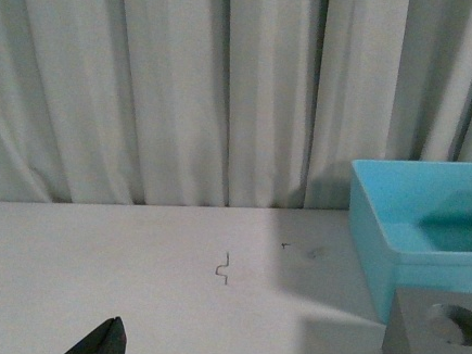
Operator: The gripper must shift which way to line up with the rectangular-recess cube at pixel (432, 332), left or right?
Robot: right
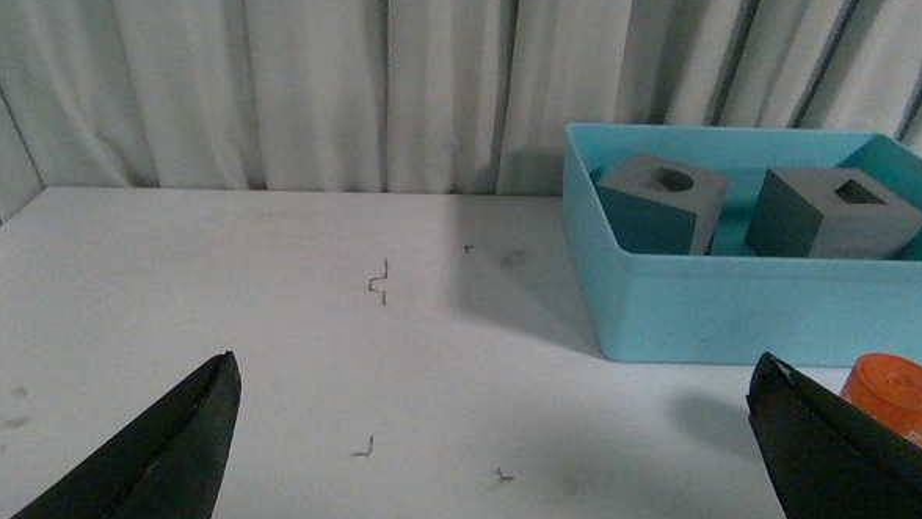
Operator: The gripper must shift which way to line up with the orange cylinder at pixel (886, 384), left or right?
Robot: right
